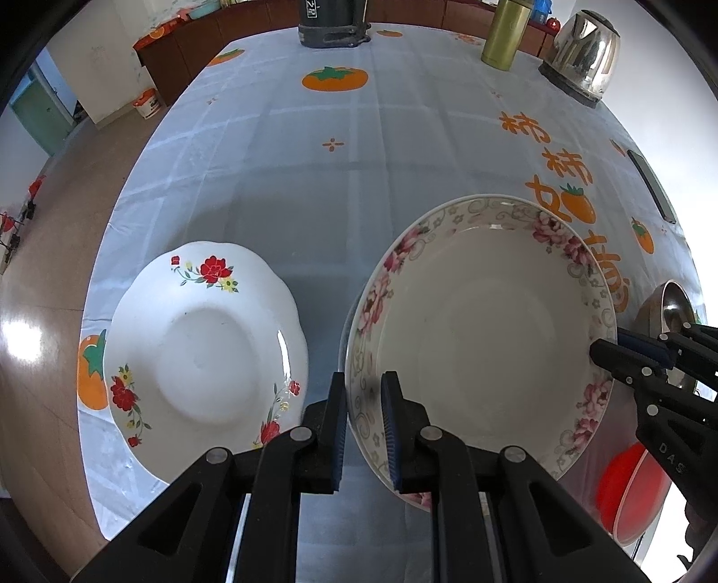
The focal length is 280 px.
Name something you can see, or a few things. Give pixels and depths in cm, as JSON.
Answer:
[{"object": "bench", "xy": [314, 189], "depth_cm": 22.0}, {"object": "white plate", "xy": [202, 350], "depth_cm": 18.1}, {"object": "pink-rimmed bowl", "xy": [485, 323], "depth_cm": 14.6}]

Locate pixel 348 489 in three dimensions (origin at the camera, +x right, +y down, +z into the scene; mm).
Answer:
(-9, 122, 157)

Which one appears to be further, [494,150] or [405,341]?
[494,150]

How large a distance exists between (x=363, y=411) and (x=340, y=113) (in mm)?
298

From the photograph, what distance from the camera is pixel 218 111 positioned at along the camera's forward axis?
0.265 metres

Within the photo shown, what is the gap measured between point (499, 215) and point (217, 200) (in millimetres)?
234

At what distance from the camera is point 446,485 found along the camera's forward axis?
5.6 cm

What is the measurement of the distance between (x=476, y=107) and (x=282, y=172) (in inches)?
10.35

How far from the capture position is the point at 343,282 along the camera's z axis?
19.6 centimetres

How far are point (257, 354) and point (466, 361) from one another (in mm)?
134

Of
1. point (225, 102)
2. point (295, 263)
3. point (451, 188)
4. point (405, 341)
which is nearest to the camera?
point (405, 341)

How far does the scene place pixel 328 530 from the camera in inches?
5.83

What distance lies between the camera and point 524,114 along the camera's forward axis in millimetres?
268

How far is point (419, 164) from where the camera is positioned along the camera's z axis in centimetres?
22.8

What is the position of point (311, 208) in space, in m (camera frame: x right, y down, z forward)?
(-0.041, -0.083, 0.214)

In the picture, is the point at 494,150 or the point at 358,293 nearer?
the point at 358,293

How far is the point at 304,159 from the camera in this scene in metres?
0.230

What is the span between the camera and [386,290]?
0.126 m
